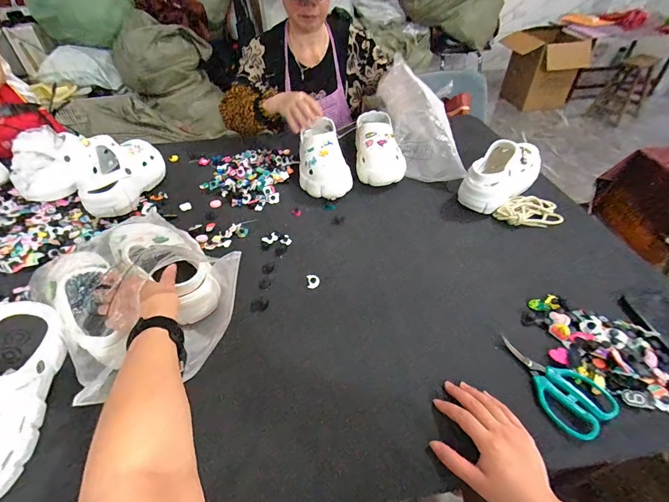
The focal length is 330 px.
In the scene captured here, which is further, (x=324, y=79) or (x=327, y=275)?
(x=324, y=79)

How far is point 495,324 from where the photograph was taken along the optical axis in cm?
53.8

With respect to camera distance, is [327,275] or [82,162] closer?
[327,275]

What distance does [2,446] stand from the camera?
1.209 ft

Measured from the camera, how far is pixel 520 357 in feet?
1.605

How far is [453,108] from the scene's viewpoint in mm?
1457

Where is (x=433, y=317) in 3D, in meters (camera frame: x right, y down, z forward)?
(0.168, 0.114, 0.566)

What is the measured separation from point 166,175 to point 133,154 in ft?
0.366

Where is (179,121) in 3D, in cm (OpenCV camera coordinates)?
(-111.1, -92.5, 238.0)

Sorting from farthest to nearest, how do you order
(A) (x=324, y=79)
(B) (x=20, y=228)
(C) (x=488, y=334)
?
(A) (x=324, y=79) > (B) (x=20, y=228) > (C) (x=488, y=334)

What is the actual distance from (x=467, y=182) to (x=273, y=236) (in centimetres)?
43.1

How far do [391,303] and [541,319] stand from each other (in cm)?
23.9

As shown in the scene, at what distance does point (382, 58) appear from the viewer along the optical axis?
109.8 cm

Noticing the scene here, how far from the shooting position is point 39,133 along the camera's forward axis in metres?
0.764

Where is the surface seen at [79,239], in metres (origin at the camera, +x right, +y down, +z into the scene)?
(-0.543, -0.024, 0.707)

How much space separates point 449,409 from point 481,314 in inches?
7.38

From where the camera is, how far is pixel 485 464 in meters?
0.381

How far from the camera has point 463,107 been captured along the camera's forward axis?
1401 mm

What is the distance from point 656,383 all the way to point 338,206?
0.607m

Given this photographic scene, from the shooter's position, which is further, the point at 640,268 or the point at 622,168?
the point at 622,168

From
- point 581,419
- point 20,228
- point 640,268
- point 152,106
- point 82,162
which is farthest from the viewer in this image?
point 152,106

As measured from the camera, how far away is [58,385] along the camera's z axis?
461 millimetres

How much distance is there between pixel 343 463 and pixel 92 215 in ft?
2.439
